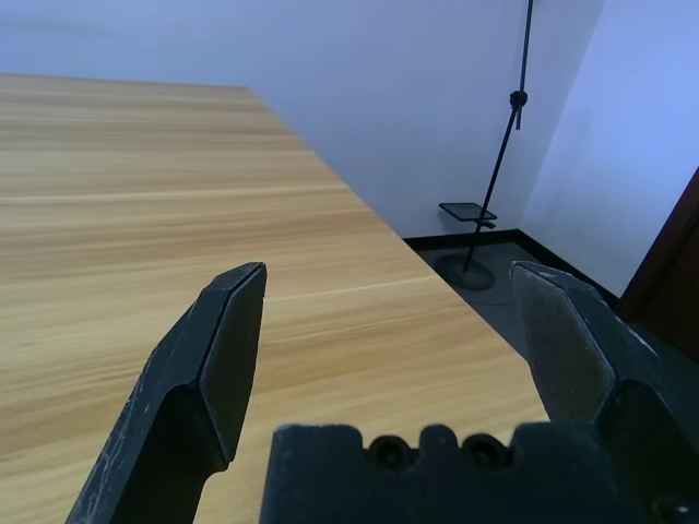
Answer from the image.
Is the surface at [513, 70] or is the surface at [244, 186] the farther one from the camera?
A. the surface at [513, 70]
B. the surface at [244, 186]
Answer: A
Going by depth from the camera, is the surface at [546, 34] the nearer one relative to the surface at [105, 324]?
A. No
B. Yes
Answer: A
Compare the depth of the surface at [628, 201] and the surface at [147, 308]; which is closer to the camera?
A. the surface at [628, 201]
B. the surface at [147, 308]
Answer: B
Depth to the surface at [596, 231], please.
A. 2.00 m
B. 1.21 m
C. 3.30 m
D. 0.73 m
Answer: A
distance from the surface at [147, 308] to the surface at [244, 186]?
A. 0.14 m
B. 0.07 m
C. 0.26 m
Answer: C
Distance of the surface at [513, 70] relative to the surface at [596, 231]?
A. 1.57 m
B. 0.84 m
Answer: B
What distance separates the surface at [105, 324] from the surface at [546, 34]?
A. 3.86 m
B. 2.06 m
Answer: B
